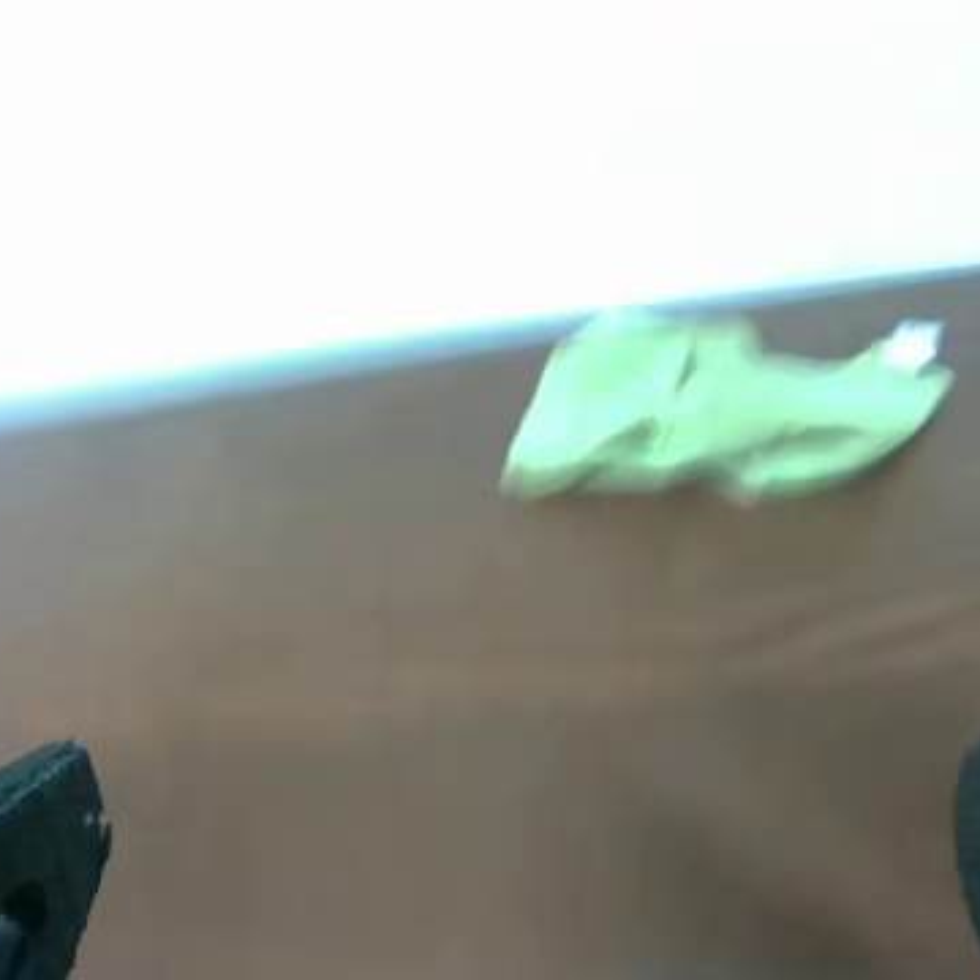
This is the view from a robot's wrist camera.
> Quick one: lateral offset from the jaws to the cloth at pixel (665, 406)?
8 cm to the right
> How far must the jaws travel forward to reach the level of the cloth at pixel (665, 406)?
40 cm
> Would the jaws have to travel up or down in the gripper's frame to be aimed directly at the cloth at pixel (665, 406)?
down
